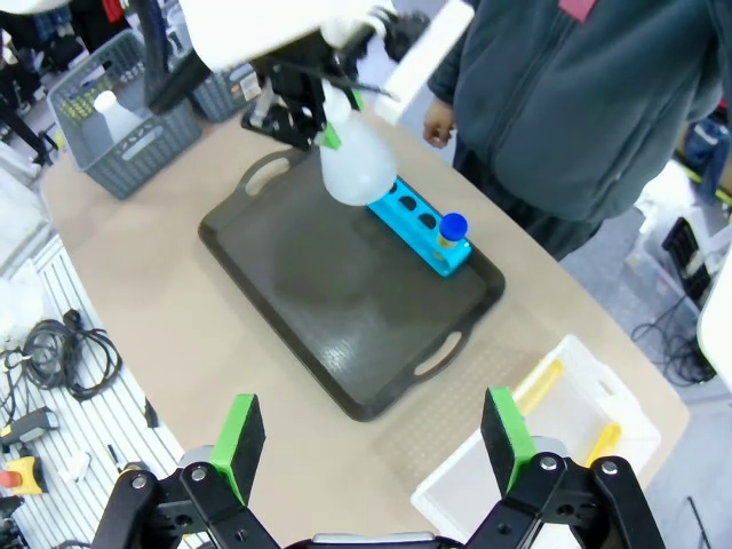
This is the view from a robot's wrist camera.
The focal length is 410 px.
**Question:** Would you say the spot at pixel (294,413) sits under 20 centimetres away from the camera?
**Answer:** No.

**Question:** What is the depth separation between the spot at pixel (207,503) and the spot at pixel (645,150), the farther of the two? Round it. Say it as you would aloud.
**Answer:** Thirty-four centimetres.

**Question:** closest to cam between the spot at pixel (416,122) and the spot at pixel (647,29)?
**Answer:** The spot at pixel (647,29).

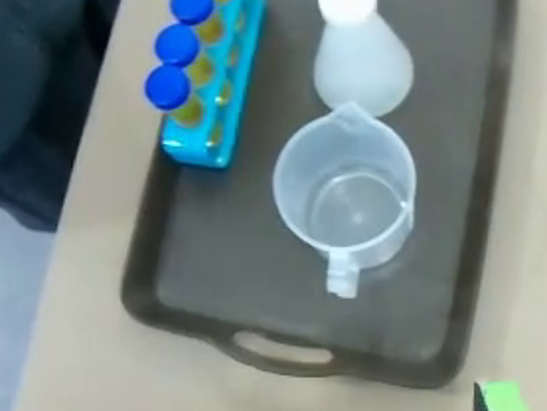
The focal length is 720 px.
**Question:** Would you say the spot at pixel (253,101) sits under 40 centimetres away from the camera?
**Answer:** No.

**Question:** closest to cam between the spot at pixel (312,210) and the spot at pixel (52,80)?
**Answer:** The spot at pixel (312,210).

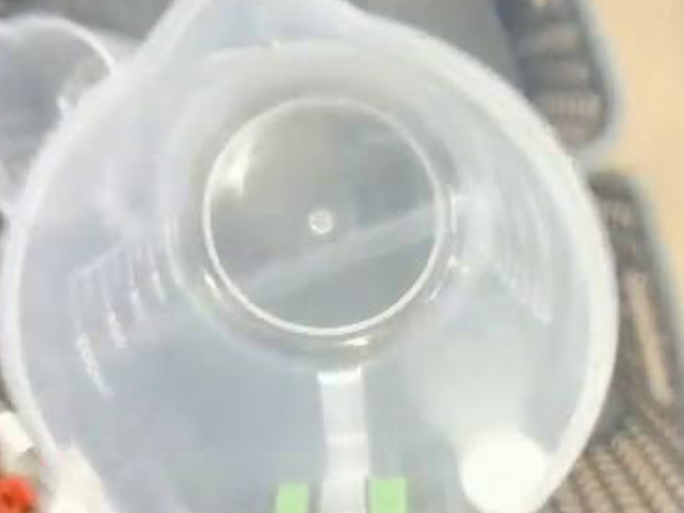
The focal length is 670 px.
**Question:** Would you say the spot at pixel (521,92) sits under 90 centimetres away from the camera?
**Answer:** Yes.

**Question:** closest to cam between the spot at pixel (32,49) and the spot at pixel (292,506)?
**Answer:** The spot at pixel (292,506).

